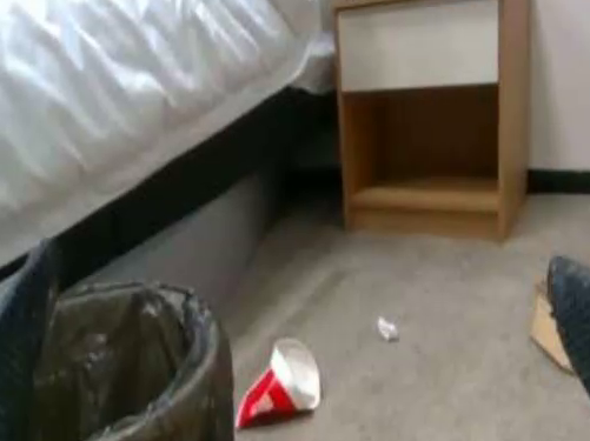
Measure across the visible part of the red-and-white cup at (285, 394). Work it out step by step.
Physical size ~ 9.0 cm
Opposite edges: (258, 378), (312, 410)
Apparent size = sqrt((312 - 258)**2 + (410 - 378)**2) = 63 px
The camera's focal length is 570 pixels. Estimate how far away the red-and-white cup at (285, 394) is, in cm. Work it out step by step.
Distance = focal length * physical size / apparent size = 570 * 9.0 / 63 = 81.4 cm
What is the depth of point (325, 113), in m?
1.463
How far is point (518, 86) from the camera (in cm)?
129.1
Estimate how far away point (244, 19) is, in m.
1.064
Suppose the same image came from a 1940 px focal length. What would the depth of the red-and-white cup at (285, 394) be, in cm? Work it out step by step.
Distance = focal length * physical size / apparent size = 1940 * 9.0 / 63 = 277.1 cm
